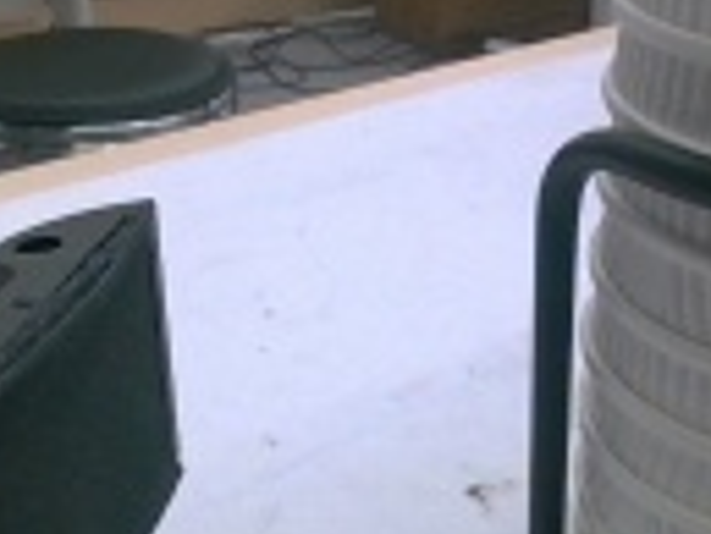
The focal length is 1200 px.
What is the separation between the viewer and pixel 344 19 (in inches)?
118.26

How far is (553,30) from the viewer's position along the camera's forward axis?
2.839 m

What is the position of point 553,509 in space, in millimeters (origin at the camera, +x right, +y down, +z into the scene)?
(35, 42, 204)

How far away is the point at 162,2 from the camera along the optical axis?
2.765 meters

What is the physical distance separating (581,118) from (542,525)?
37.5cm

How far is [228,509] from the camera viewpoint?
29.3cm

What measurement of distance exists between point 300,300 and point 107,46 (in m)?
1.067

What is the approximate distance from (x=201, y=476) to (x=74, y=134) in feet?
3.042

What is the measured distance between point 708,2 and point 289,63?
2.570 metres

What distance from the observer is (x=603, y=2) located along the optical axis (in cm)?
244.5

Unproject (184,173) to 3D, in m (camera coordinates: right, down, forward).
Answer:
(-0.067, -0.038, 0.492)

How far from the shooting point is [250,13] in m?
2.919

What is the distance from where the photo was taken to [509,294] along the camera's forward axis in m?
0.391

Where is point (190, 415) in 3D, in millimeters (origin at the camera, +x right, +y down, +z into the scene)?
(-44, 40, 329)

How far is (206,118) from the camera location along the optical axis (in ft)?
4.175

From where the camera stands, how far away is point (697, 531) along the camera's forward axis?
176mm
